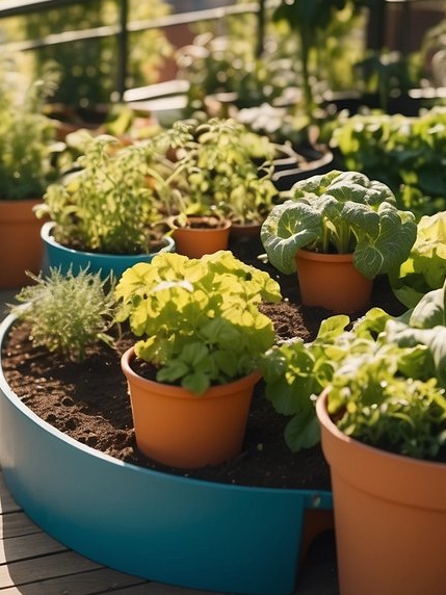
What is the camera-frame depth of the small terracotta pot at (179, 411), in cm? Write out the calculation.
Edge pixels: (122, 373), (260, 374)
True span across the line of sight ≈ 29.7 cm
Span in pixels = √((260 - 122)² + (374 - 373)²) = 138 px
Focal length ≈ 1270 px
Distance = focal length × true span / span in pixels = 1270 × 29.7 / 138 = 273.3 cm
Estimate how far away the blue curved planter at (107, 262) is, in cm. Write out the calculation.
Edge pixels: (40, 236), (174, 247)
True span across the line of sight ≈ 39.3 cm
Span in pixels = √((174 - 40)² + (247 - 236)²) = 134 px
Distance = focal length × true span / span in pixels = 1270 × 39.3 / 134 = 372.5 cm
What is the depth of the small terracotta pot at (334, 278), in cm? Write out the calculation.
Edge pixels: (298, 282), (373, 282)
True span across the line of sight ≈ 19.2 cm
Span in pixels = 373 - 298 = 75 px
Distance = focal length × true span / span in pixels = 1270 × 19.2 / 75 = 325.1 cm
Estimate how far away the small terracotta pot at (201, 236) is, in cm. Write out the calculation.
Edge pixels: (172, 236), (229, 236)
True span across the line of sight ≈ 17.0 cm
Span in pixels = 229 - 172 = 57 px
Distance = focal length × true span / span in pixels = 1270 × 17.0 / 57 = 378.8 cm
